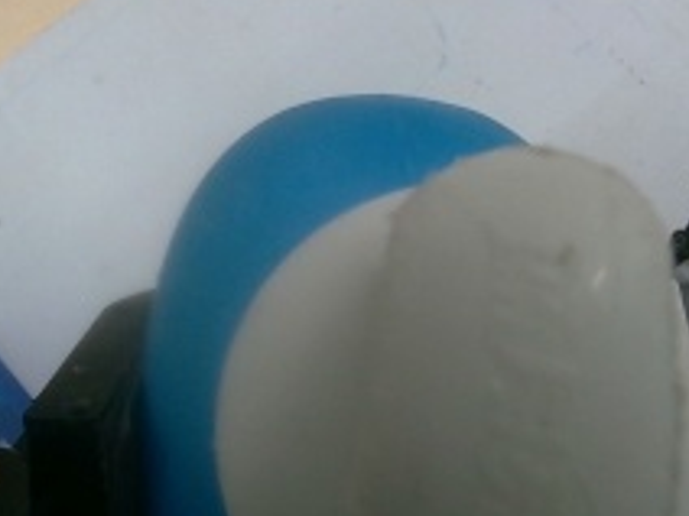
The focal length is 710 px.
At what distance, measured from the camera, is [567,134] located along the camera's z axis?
49.7 cm

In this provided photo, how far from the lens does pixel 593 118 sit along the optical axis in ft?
1.644

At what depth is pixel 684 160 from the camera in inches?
19.58

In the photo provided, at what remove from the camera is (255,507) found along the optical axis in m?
0.060

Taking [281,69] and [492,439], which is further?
[281,69]

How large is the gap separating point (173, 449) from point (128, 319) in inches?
0.98

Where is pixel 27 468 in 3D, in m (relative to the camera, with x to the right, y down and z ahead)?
(-0.032, 0.021, 0.068)

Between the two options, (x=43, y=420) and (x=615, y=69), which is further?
(x=615, y=69)

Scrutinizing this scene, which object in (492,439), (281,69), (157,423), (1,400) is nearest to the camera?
(492,439)

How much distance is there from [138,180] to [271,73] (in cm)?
11.9

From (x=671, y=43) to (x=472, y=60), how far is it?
141mm

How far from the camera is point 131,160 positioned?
1.566 ft

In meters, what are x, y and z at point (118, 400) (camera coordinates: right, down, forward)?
(-0.025, 0.016, 0.075)

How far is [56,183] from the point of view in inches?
18.59

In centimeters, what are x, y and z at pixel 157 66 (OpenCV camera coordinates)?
(-13.1, -13.4, 49.2)

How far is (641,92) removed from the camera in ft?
1.664

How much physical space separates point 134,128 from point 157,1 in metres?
0.096

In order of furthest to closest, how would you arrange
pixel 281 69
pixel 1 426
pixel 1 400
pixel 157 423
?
pixel 281 69
pixel 1 400
pixel 1 426
pixel 157 423

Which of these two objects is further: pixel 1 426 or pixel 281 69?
pixel 281 69

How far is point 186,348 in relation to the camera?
7.5 cm

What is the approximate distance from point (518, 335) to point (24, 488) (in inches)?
1.86

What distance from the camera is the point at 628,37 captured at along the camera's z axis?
0.516 m

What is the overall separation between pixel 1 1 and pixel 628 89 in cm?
45.2
